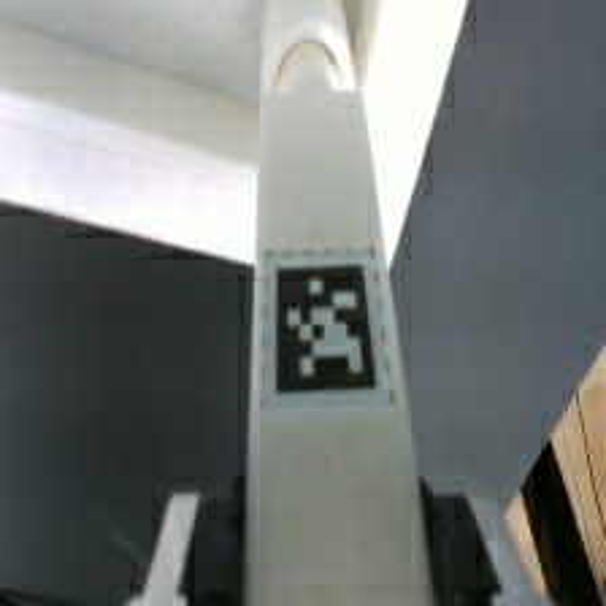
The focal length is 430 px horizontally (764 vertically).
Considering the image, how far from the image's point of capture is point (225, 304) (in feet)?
0.74

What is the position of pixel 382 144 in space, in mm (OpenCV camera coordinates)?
(28, -32, 160)

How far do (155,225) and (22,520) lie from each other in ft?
0.69

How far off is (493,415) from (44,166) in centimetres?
25.7

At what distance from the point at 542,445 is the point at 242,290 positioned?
21.5cm

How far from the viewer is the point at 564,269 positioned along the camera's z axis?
9.04 inches

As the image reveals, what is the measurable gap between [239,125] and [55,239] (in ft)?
0.33

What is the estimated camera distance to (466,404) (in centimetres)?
27.0

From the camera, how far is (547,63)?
0.18m

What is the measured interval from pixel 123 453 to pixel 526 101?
24.9 cm

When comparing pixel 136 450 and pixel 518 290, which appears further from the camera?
pixel 136 450

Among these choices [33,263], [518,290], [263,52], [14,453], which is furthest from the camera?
[14,453]

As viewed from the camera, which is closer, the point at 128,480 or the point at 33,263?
the point at 33,263

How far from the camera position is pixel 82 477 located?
27.6 centimetres

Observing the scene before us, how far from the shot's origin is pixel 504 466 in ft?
0.99

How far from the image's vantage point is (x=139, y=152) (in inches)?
6.06

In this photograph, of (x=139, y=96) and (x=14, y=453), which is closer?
(x=139, y=96)

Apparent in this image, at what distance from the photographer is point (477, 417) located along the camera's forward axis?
0.28 metres

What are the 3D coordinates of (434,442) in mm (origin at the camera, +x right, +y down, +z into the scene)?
(84, 54, 285)

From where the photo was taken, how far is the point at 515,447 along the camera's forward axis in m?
0.29

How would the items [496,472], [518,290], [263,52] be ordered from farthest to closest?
[496,472]
[518,290]
[263,52]

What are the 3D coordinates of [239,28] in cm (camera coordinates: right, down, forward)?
(-2.6, -5.8, 16.5)

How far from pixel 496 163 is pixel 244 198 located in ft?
0.39
